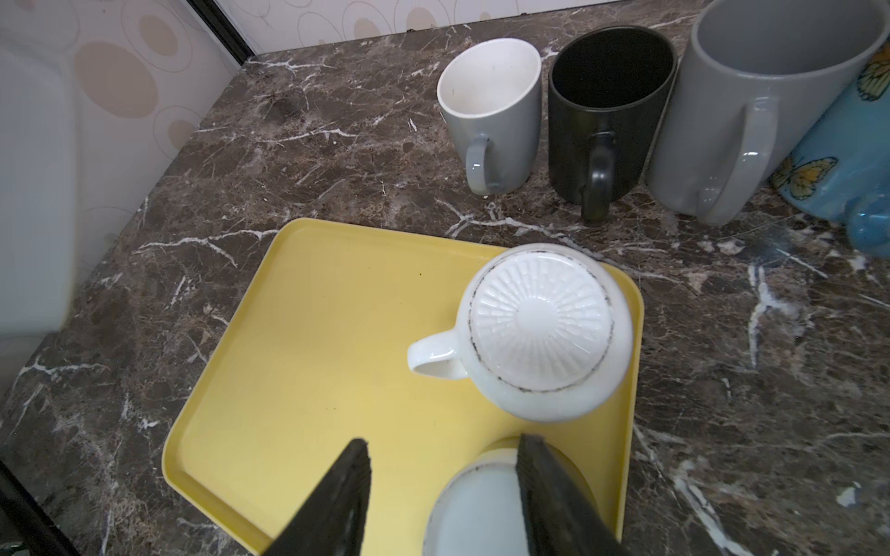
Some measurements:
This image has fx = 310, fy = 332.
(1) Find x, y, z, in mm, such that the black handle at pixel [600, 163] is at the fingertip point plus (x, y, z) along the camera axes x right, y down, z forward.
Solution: [106, -120, 114]
